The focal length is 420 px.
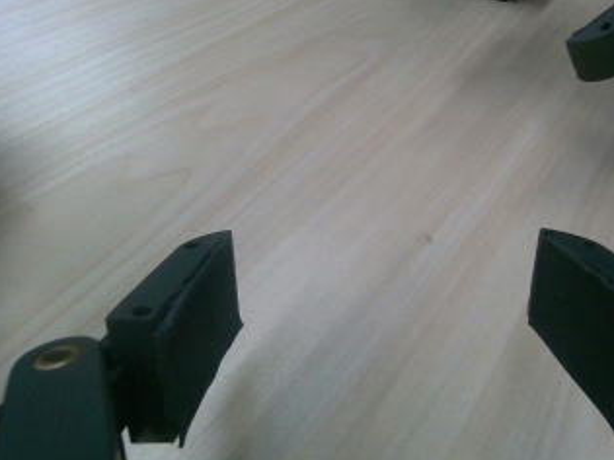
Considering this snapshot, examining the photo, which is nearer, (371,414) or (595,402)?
(595,402)

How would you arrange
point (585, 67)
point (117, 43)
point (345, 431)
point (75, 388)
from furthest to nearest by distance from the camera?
point (117, 43)
point (585, 67)
point (345, 431)
point (75, 388)

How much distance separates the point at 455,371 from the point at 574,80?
0.630ft

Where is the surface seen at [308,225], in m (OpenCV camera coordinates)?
(0.001, -0.002, 0.158)

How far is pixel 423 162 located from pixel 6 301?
15.7cm

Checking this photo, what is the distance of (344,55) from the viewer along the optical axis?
21.9cm

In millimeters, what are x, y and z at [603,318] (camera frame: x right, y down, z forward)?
(52, 16, 69)

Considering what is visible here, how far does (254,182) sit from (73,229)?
2.52 inches

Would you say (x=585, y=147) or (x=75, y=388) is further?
(x=585, y=147)

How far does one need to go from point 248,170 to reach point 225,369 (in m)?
0.078

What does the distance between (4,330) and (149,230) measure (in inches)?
1.93

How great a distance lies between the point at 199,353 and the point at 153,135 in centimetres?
12.3

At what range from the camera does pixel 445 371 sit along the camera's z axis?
0.131 meters

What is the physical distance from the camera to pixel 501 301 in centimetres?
14.6

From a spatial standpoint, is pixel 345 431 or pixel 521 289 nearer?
pixel 345 431

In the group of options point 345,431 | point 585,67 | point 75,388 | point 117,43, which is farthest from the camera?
point 117,43

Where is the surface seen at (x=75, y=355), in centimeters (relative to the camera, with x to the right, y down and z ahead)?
(-3.4, 1.9, 6.5)

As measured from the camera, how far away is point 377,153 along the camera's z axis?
0.596ft

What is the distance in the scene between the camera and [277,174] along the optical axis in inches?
6.71

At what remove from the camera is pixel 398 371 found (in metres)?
0.130

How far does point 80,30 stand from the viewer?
8.36 inches

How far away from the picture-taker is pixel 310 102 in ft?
0.645

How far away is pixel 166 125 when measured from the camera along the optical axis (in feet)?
0.593
